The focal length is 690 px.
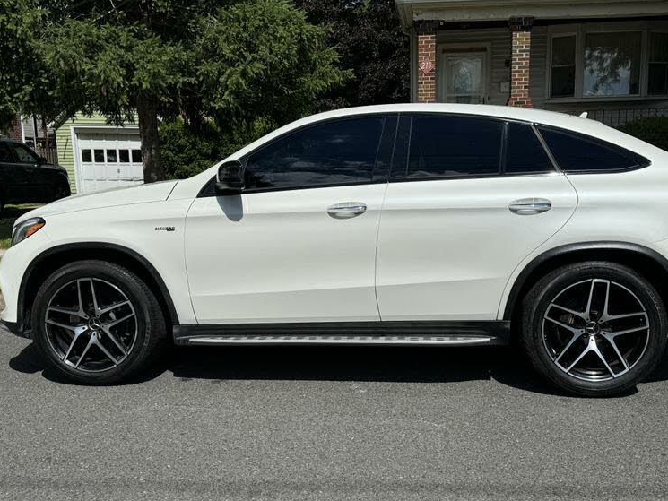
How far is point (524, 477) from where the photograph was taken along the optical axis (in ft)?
10.4

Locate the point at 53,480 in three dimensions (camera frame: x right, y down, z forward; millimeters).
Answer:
(-1316, 1084, 3291)

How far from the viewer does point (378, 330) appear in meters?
4.30

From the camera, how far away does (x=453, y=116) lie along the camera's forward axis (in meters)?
4.39

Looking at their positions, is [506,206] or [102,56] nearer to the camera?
[506,206]

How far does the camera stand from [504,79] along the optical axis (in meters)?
16.3

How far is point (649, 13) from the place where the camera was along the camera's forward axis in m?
13.8

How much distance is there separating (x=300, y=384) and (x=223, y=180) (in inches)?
55.8

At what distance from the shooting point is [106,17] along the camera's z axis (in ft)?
38.0

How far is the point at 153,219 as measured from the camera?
4.45 metres

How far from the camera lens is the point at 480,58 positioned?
1659 centimetres

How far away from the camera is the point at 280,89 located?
38.7ft

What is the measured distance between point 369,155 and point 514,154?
899 mm

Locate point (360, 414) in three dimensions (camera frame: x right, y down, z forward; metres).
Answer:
(0.16, 0.96, 4.01)

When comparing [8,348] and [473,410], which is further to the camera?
[8,348]

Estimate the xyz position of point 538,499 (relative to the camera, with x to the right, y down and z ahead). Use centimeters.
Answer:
(89, 109, 296)

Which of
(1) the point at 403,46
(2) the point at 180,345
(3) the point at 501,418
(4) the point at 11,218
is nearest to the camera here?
(3) the point at 501,418

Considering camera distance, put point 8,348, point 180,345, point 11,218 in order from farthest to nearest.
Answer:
1. point 11,218
2. point 8,348
3. point 180,345

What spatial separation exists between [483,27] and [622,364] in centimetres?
1329

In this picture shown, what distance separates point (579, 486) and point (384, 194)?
2.00 metres

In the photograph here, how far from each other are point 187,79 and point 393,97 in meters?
17.6

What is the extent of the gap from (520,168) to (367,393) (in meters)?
1.70

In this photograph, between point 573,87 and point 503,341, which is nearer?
point 503,341
